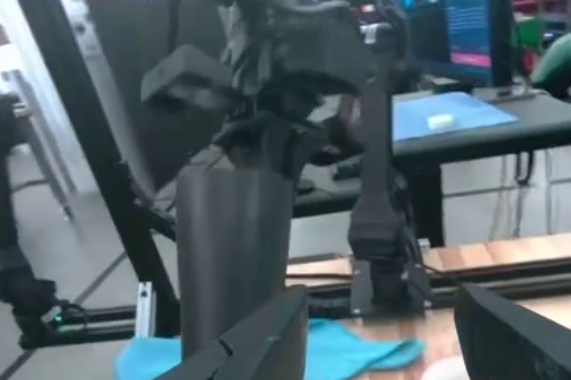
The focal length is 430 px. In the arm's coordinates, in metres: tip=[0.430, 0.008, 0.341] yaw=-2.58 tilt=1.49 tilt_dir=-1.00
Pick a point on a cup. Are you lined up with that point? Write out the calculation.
Cup: at (235, 251)
Where the gripper would land if it went straight down: below the picture
Error right in the picture: about -0.085 m
Error up in the picture: about 0.145 m
Picture right, in the arm's axes = (cos(yaw), sin(yaw)) = (cos(-2.58), sin(-2.58)) = (-0.846, -0.533)
Picture up, in the arm's axes = (-sin(yaw), cos(yaw)) = (0.533, -0.846)
Move = error right * picture right + error up * picture up = -0.085 * (-0.846, -0.533) + 0.145 * (0.533, -0.846) = (0.149, -0.077) m
Goal = tip + move = (0.430, 0.008) + (0.149, -0.077) = (0.579, -0.069) m
Length of the move = sqrt(0.149^2 + (-0.077)^2) = 0.168 m
Lined up (within 0.02 m)? 0.168 >= 0.02, so no
